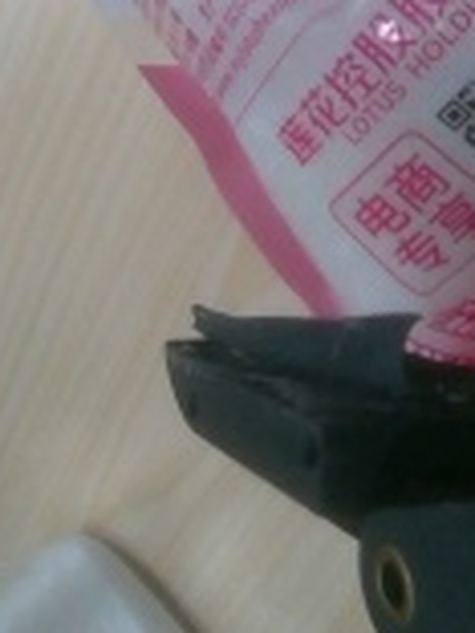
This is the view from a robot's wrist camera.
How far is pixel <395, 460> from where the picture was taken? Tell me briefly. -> Estimated at 73 mm.
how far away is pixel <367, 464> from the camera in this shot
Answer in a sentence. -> The depth is 72 mm.
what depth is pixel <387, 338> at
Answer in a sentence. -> It's 87 mm away.
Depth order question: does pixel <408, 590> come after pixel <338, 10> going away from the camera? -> nope
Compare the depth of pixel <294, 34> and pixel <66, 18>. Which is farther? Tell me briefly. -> Probably pixel <66, 18>.
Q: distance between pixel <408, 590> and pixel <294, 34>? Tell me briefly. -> Looks like 99 mm.
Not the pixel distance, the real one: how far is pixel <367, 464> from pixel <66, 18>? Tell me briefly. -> approx 218 mm
